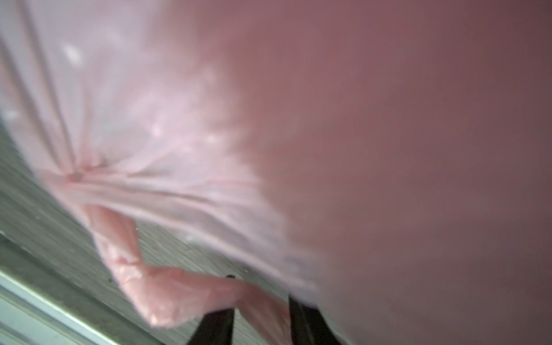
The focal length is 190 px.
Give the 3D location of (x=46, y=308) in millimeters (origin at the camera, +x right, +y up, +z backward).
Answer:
(-139, -79, -120)

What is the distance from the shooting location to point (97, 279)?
0.112 meters

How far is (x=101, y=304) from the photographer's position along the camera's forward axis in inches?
4.64

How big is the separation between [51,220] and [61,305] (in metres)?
0.062

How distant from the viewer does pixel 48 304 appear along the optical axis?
11.9 cm

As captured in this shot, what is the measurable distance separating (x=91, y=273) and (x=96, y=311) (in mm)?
29

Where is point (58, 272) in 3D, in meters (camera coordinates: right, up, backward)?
(-0.122, -0.053, -0.112)

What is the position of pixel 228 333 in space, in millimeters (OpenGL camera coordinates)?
(-16, -57, -74)

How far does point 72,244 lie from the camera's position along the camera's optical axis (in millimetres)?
103

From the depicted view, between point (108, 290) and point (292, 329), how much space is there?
0.110 meters

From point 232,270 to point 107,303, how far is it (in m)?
0.083

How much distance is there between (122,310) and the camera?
11.9 centimetres

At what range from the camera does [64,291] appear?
4.57 inches

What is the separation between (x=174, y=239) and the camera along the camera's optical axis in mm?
100

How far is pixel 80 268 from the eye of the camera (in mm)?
109

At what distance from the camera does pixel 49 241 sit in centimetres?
10.2
